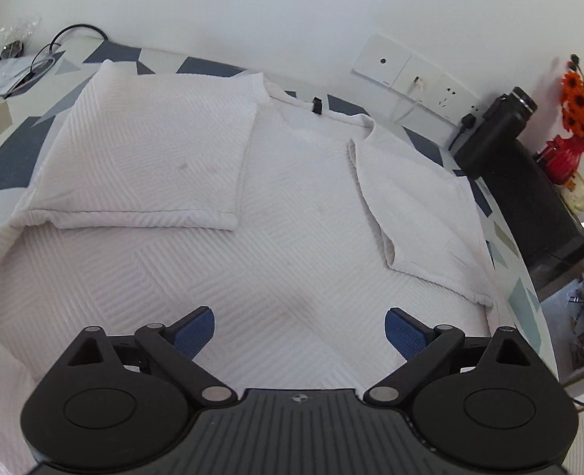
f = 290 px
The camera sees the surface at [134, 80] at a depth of 29.4 centimetres.
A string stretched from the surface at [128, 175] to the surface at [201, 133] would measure 10.5 centimetres.
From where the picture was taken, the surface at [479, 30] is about 36.9 centimetres away.
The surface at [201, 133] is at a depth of 29.6 centimetres.
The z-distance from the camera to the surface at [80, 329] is 14.5 centimetres.
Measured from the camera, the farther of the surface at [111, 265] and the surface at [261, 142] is the surface at [261, 142].
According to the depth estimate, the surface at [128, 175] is 22.3 centimetres from the camera.
